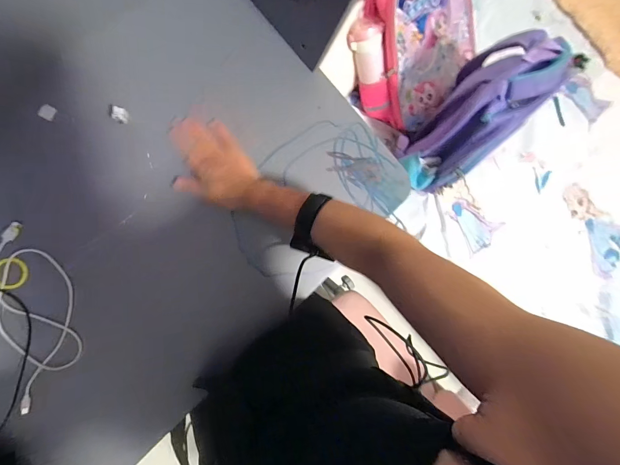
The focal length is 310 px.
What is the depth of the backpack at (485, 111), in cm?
63.3
